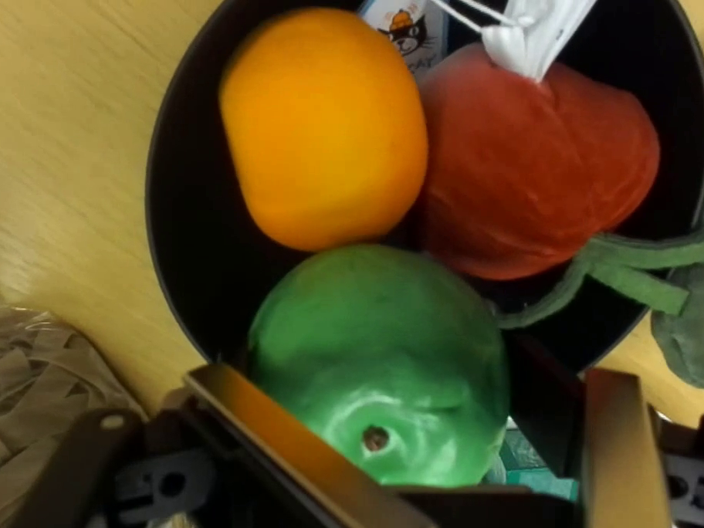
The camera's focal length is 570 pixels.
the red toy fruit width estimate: 2.6 in
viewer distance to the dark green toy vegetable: 7.5 in
